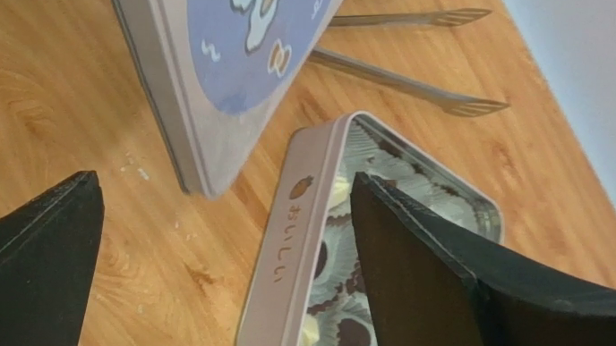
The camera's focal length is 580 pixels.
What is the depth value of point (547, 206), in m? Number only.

0.661

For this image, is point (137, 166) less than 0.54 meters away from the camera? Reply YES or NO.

YES.

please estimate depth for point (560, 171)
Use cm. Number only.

69.4

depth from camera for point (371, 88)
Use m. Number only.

0.502

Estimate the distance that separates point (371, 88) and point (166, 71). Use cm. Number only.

35.5

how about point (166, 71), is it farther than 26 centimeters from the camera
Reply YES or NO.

NO.

